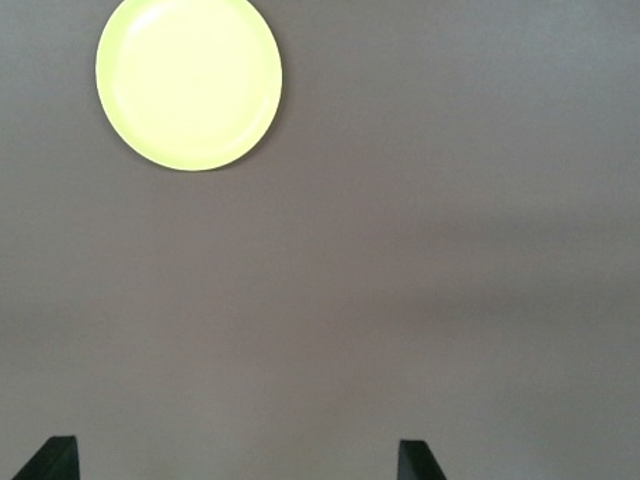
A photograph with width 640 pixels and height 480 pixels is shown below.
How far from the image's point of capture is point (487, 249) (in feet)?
2.074

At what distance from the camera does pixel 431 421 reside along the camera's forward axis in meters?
0.687

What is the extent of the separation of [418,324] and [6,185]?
1.612 feet

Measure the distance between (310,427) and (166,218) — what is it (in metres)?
0.316

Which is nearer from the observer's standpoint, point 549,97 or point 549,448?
point 549,97

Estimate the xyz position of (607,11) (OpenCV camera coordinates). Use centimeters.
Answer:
(28.9, -23.1, 57.5)

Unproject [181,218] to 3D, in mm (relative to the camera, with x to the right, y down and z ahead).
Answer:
(-153, -24, 592)

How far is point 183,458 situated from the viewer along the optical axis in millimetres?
673

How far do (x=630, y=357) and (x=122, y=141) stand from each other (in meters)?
0.651

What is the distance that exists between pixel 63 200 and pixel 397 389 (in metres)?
0.449

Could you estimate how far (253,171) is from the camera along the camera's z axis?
58.6 centimetres

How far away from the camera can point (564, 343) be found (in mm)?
673

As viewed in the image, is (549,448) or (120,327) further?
(549,448)

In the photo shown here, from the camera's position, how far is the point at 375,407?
67.6 cm

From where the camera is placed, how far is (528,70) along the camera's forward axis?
0.583 meters

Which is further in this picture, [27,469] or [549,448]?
[549,448]

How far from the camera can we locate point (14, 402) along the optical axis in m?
0.634

